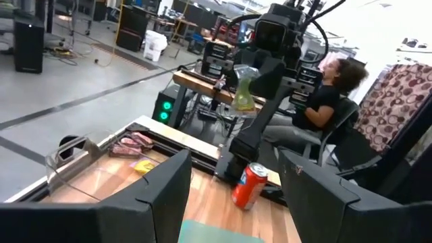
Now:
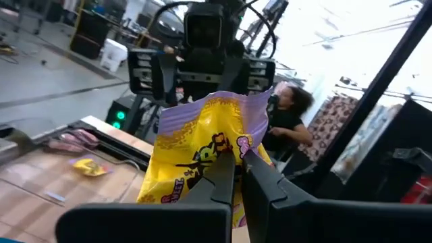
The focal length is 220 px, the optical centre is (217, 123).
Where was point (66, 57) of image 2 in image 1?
[114, 53]
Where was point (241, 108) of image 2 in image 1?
moved
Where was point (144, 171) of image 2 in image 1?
[196, 169]
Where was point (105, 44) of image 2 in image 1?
[146, 35]
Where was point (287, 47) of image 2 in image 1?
[335, 13]
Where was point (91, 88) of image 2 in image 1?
[138, 81]
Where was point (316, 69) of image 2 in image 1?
[371, 35]
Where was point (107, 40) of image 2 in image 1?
[147, 31]
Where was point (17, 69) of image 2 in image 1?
[77, 70]
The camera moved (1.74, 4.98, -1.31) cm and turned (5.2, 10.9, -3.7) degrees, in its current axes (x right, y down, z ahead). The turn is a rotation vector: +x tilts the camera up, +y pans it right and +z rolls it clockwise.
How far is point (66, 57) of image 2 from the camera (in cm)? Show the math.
Same point in image 1: (114, 53)
Lens distortion: small
With the camera's turn undone = (114, 53) rotated by (-5.2, -10.9, 3.7) degrees = (66, 59)
Shift in y = 59 - 57 = 2 px, too small to triangulate
Depth by eye: about 435.9 cm
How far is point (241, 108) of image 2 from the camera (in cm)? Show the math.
Same point in image 1: it moved, so can't triangulate
Depth by eye: about 11.2 cm
